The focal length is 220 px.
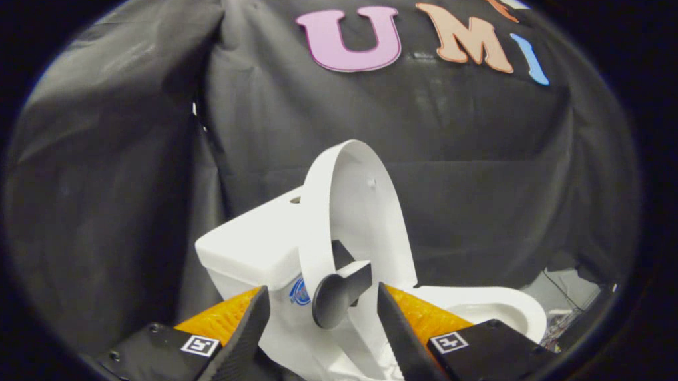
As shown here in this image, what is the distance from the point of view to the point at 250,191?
65.7 centimetres

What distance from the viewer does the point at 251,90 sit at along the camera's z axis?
579mm

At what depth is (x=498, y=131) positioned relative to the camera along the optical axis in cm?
60.8

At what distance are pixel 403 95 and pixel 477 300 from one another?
68.9 cm

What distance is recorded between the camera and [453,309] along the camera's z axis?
15.89 inches

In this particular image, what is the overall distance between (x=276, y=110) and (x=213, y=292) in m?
0.602

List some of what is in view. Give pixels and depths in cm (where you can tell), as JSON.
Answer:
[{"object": "black cloth wall", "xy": [116, 178]}, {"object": "small white toilet", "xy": [269, 251], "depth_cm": 17.8}, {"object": "dark grey paddle-shaped handle", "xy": [339, 291]}]

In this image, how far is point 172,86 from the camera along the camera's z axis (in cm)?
37.9

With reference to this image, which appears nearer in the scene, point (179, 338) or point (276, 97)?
point (179, 338)

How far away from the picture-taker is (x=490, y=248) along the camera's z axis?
2.373ft

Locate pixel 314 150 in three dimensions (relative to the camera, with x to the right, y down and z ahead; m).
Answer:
(-0.074, -0.141, 0.647)

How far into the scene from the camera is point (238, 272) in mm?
170

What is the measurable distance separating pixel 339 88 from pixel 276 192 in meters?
0.423

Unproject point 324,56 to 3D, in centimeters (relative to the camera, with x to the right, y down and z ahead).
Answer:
(-3.7, -48.3, 55.8)

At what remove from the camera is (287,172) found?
2.163 feet

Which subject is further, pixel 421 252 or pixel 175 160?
pixel 421 252

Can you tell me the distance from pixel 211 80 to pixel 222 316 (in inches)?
30.31

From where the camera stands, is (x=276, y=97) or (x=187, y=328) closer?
(x=187, y=328)
